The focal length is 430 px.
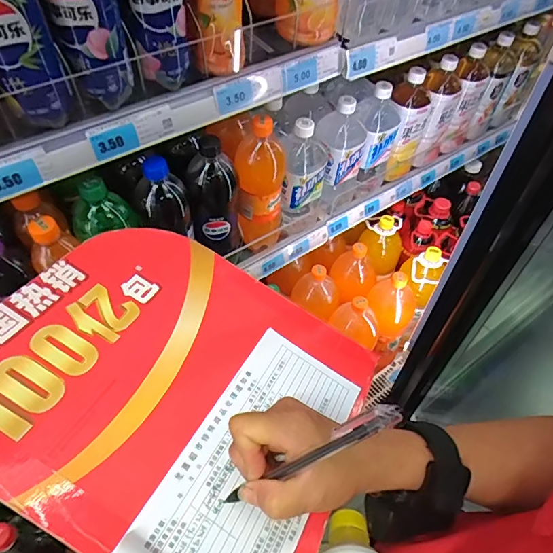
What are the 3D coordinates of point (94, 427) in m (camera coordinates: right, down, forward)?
(-0.127, 0.105, 0.296)

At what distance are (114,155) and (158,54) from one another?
0.122 meters

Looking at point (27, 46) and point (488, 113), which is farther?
point (488, 113)

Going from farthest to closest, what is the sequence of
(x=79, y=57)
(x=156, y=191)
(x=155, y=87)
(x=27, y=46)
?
(x=156, y=191) > (x=155, y=87) > (x=79, y=57) > (x=27, y=46)

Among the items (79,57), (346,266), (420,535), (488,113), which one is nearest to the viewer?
(420,535)

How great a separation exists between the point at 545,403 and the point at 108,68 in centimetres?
162.6

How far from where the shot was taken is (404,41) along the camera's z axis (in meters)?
0.680

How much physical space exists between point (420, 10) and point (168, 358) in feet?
2.222

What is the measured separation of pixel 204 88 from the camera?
52.1cm

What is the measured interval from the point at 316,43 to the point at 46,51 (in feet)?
1.178

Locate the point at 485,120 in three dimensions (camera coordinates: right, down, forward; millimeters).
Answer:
(548, -409, 1117)

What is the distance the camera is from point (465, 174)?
3.995 feet

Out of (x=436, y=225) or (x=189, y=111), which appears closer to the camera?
(x=189, y=111)

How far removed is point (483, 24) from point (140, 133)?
697 mm

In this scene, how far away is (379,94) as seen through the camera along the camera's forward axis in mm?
784

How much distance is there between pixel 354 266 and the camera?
0.969 m

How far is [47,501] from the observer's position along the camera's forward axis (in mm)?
260

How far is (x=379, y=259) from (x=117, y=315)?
822mm

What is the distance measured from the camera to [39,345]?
31.8 centimetres

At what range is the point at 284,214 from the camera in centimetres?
82.8

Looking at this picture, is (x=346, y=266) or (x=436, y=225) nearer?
(x=346, y=266)

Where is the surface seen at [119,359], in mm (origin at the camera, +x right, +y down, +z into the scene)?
(-122, 65, 333)

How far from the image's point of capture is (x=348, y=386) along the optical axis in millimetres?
393
